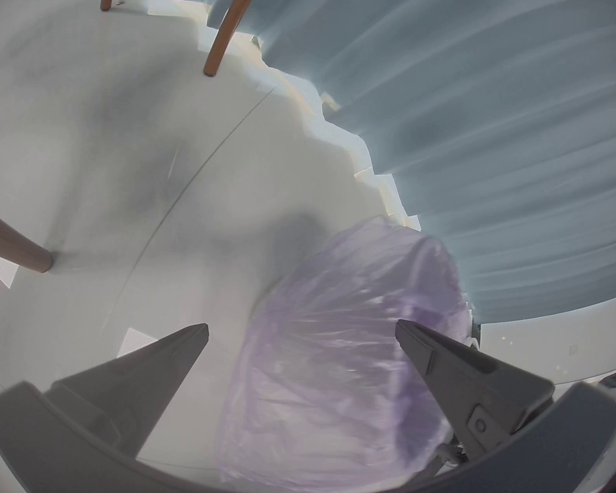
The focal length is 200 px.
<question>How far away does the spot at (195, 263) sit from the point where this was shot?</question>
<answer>10 in.</answer>
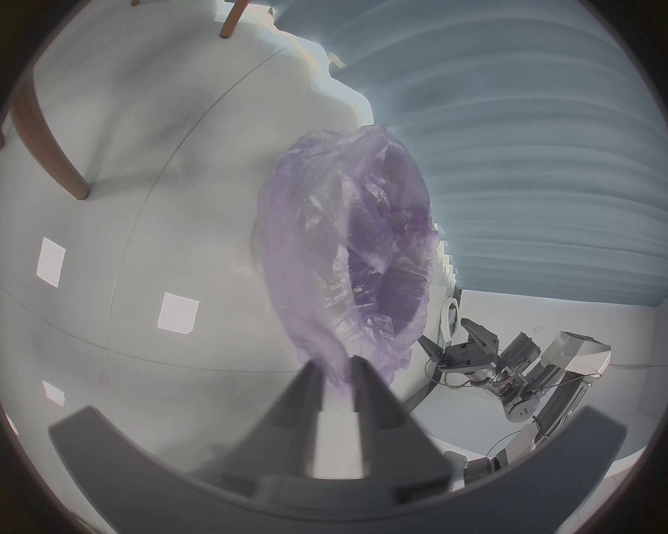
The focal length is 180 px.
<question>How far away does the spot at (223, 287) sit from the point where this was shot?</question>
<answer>11 in.</answer>
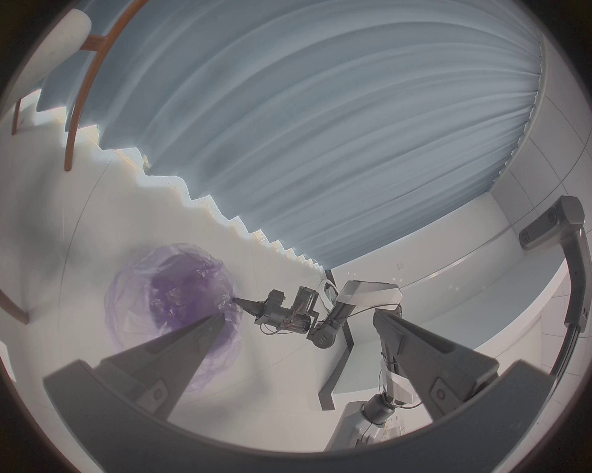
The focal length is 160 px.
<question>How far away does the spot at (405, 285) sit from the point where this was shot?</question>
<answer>64 in.</answer>
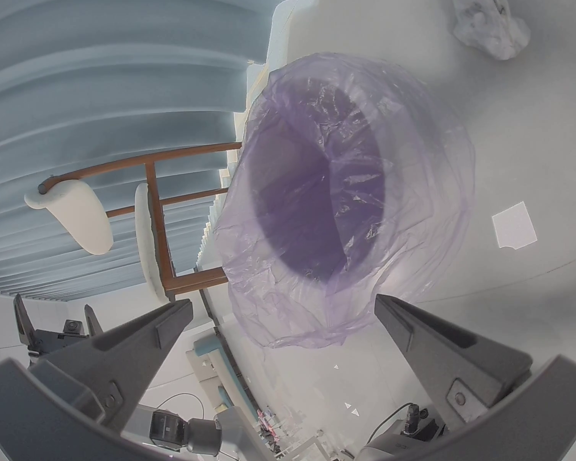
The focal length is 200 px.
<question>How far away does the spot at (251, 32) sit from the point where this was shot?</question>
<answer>15 in.</answer>
